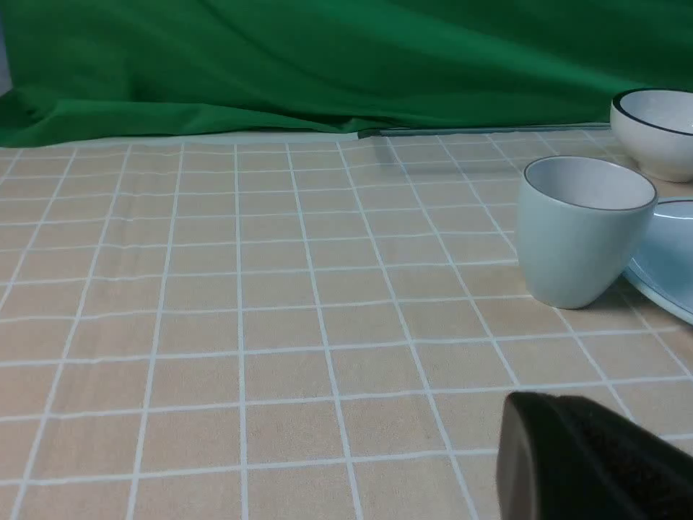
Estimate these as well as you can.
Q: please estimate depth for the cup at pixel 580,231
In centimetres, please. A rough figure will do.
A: about 36 cm
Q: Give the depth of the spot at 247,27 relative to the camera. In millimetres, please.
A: about 585 mm
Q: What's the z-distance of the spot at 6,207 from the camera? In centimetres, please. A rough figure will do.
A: about 47 cm
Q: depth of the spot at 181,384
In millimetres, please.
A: about 327 mm
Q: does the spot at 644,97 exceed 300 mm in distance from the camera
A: yes
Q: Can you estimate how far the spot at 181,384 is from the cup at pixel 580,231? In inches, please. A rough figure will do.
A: about 9 in
